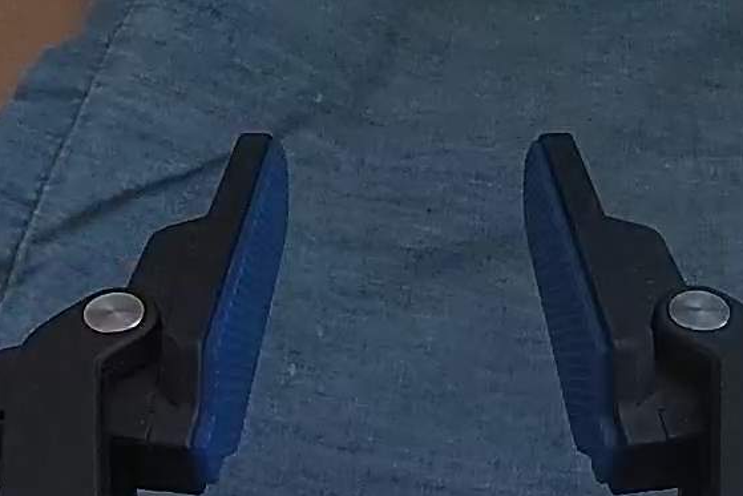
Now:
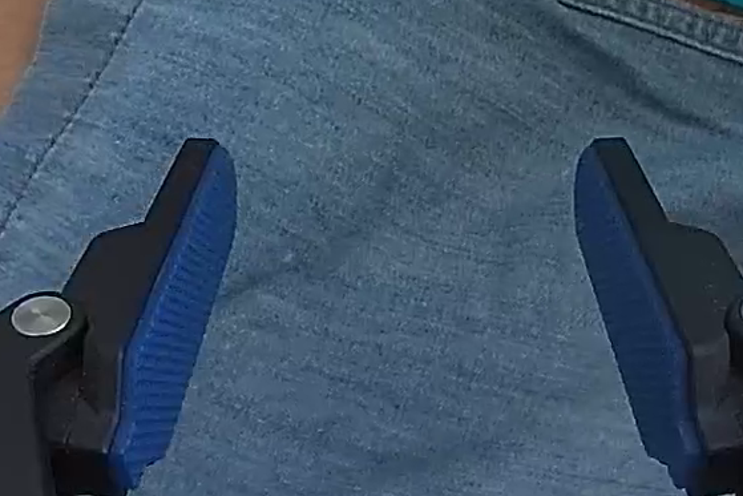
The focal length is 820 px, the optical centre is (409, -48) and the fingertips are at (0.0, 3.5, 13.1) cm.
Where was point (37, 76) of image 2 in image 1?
out of view
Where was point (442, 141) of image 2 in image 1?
[428, 3]
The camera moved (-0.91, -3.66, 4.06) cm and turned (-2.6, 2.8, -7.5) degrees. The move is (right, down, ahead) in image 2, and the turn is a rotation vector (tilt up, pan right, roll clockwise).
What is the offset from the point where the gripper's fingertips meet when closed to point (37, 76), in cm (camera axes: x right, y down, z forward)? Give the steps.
Match in image 1: out of view, so can't triangulate
Depth: about 17.4 cm
Right of the camera: about -8.6 cm
Down from the camera: about 2.9 cm
From the fingertips = (right, down, depth) - fingertips = (-8.6, 2.9, 17.4) - (0.0, 3.5, 13.1) = (-8.6, -0.6, 4.3) cm
Is that point where the fingertips would close? no
